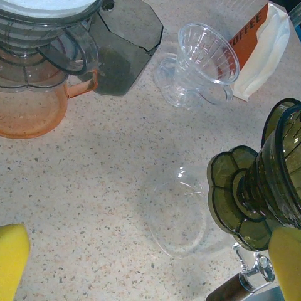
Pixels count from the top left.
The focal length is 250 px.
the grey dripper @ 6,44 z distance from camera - 17.4 cm
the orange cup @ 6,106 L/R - left
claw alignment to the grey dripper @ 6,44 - left by 10.3 cm and up by 6.2 cm
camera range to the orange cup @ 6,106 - 27.0 cm
